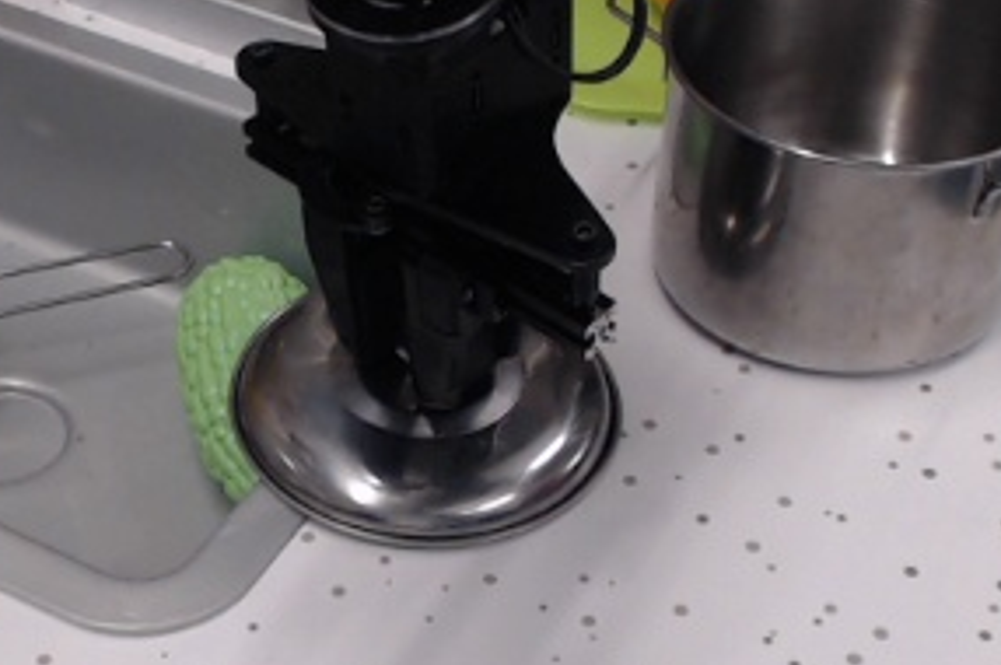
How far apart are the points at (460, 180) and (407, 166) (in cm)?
1.2
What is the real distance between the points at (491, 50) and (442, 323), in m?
0.062
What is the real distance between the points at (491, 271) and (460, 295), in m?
0.009
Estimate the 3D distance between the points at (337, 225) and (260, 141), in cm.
3.5
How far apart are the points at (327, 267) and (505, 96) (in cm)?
6.3
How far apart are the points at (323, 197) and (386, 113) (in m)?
0.039
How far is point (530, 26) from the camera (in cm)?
42.9
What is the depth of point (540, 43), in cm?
43.5
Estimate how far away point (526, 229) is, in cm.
42.8
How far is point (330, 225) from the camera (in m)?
0.464
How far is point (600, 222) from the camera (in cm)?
42.7
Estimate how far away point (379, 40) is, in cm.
40.2
